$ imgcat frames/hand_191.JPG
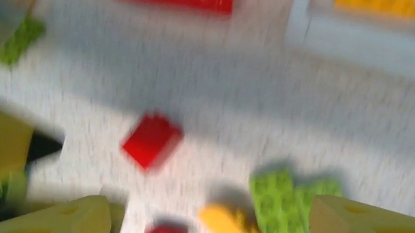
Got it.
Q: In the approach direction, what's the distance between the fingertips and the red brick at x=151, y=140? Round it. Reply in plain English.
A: In the pointing direction, the distance still to close between the jaws and the red brick at x=151, y=140 is 5 inches.
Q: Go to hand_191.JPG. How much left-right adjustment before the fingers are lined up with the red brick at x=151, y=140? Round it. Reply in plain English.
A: Measured sideways from the fingers, the position of the red brick at x=151, y=140 is 2 inches to the left.
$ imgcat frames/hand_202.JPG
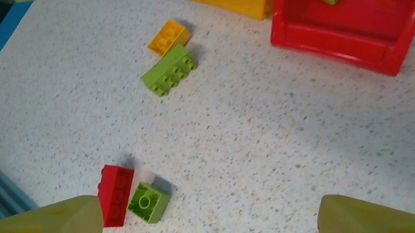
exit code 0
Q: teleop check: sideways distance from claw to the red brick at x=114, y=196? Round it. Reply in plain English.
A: The lateral offset of the red brick at x=114, y=196 from the gripper fingertips is 4 inches to the left.
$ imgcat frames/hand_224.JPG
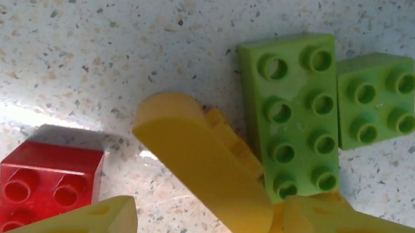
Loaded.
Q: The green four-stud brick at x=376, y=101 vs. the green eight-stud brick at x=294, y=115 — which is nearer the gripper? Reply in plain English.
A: Looking at the green four-stud brick at x=376, y=101 and the green eight-stud brick at x=294, y=115, the one closer to the robot's fingers is the green eight-stud brick.
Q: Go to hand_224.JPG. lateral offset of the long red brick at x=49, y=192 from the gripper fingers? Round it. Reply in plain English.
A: The side offset from the fingertips to the long red brick at x=49, y=192 works out to 2 inches to the left.
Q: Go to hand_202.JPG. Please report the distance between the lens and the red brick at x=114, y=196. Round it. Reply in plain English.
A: The picture puts the red brick at x=114, y=196 at a depth of 13 inches.
